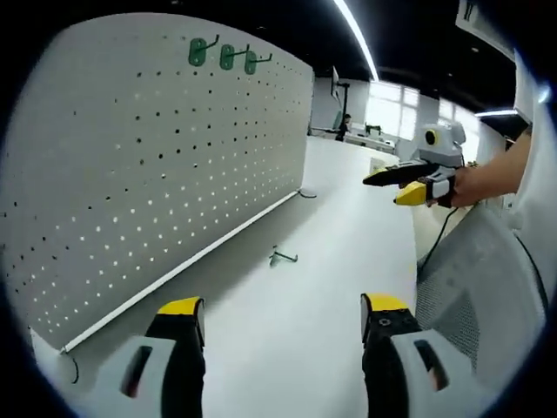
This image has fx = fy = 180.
How far back from the lens is the long white counter @ x=331, y=226? Tell me briefly. -> The camera is separated from the long white counter @ x=331, y=226 by 39.8 cm.
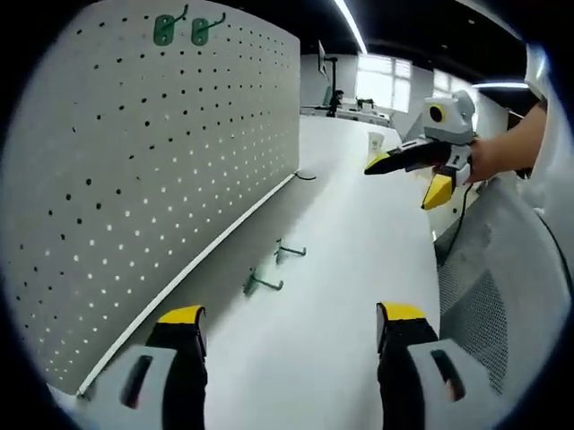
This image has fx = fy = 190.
How far back from the lens is the white table @ x=341, y=296? Tell me briefly. -> The camera is separated from the white table @ x=341, y=296 by 22.0 cm.
